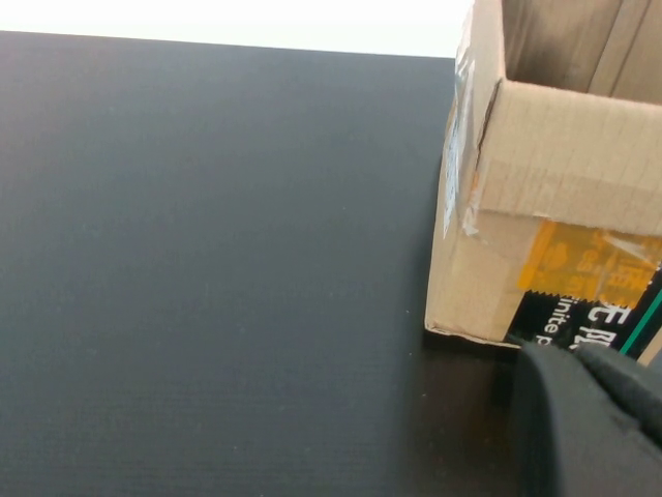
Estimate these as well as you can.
- closer to camera: the spot at [243, 327] or the spot at [20, 90]?
- The spot at [243, 327] is closer.
- closer to camera: the spot at [384, 146] or the spot at [188, 236]?
- The spot at [188, 236] is closer.
- closer to camera: the spot at [494, 407] or the spot at [229, 270]?
- The spot at [494, 407] is closer.
- Find out if the spot at [463, 386] is farther than 400 millimeters from the camera
(yes/no)
- No.
- Checking: how far is the spot at [229, 270] from the spot at [384, 146], in mm?
- I'd say 168 millimeters.
- How far from the spot at [494, 407] is the spot at [463, 386], in mm?
- They're about 16 millimeters apart.
